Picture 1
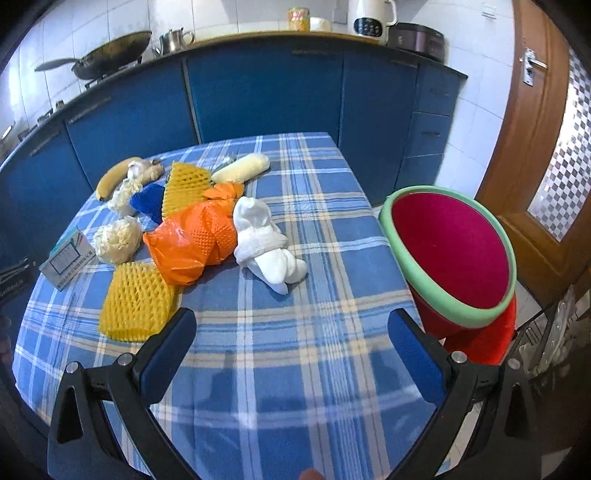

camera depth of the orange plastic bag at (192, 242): 18.2 cm
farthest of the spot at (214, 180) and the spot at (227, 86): The spot at (227, 86)
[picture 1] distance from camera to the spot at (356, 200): 28.0 cm
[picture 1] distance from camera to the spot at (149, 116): 43.7 cm
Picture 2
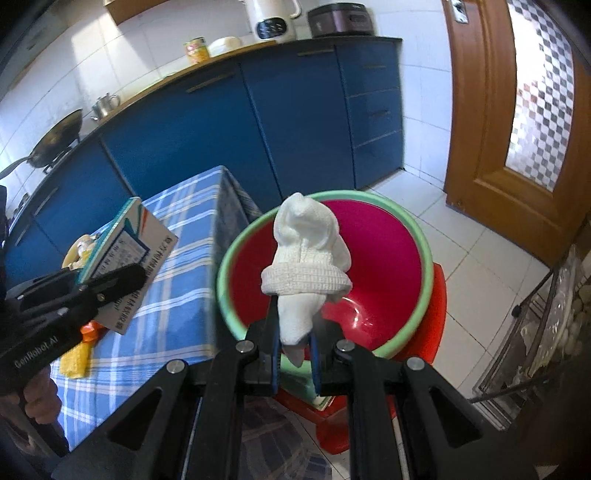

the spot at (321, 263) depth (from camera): 10.8 cm
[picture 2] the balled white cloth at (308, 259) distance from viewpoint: 11.0 cm
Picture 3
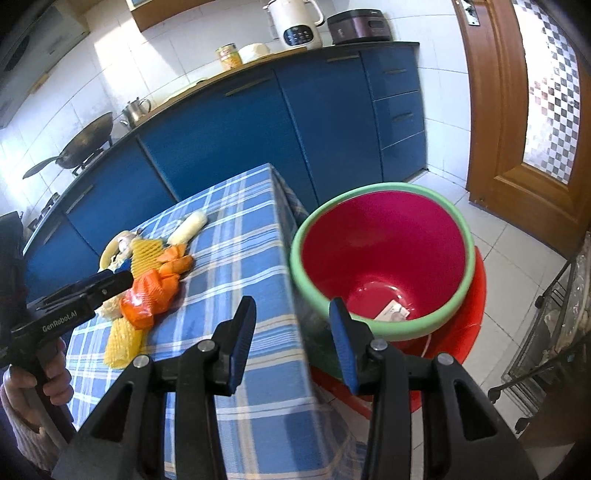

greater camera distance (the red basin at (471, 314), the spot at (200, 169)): The spot at (200, 169)
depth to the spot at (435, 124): 90.9 cm
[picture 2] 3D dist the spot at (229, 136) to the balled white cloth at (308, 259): 66.9 cm
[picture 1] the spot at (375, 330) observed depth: 16.5 cm
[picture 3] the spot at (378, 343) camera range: 7.7 cm
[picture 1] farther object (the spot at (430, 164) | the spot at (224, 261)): The spot at (430, 164)
